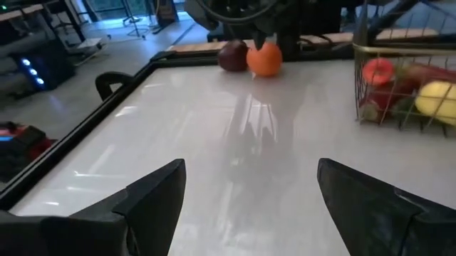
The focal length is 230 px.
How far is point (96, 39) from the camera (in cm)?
388.7
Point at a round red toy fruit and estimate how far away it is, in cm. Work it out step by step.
Pixel: (231, 55)
Endpoints: (233, 40), (233, 71)
Span in the image = 71 - 40 = 31 px
Physical span ≈ 7.0 cm
Distance = focal length × physical span / span in the image = 230 × 7.0 / 31 = 51.9 cm
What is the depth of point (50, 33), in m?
2.985
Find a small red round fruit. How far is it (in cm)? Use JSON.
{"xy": [379, 67], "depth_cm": 34.8}
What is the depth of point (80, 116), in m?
2.171
